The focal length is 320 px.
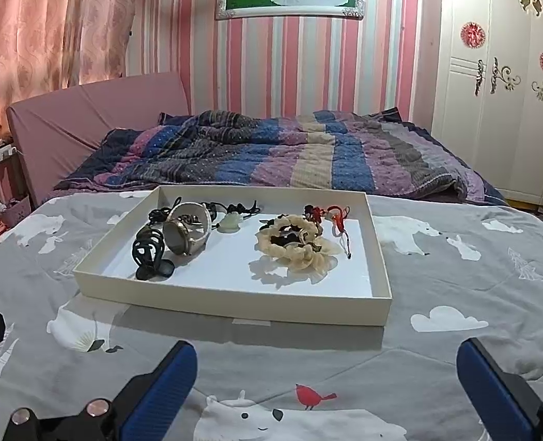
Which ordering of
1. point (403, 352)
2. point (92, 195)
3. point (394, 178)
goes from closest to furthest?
point (403, 352)
point (92, 195)
point (394, 178)

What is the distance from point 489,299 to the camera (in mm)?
276

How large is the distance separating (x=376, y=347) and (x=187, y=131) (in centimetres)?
185.2

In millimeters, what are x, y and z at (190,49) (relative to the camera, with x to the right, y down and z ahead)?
(-854, -1679, 2752)

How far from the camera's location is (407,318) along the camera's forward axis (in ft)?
0.883

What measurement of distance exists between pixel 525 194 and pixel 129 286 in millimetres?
3018

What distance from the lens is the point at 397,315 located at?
27.5 cm

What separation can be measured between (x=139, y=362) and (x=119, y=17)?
7.986 ft

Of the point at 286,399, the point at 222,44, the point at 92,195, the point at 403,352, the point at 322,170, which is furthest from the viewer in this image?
the point at 222,44

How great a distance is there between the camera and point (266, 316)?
0.276 m

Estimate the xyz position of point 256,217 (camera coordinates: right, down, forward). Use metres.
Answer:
(-0.022, -0.004, 0.458)

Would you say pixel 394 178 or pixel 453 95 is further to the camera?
pixel 453 95

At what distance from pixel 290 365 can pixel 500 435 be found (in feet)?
0.624

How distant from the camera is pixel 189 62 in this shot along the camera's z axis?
2.813m

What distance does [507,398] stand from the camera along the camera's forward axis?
0.059m

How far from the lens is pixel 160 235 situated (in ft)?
1.115

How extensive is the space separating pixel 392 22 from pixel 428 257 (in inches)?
111.53

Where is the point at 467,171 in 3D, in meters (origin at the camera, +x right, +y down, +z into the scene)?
(0.898, -0.250, 1.266)

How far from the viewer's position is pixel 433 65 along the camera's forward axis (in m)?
2.051

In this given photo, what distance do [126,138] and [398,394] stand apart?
1.876 m

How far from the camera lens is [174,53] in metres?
2.785

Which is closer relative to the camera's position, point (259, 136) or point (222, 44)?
point (259, 136)

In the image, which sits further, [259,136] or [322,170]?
[259,136]
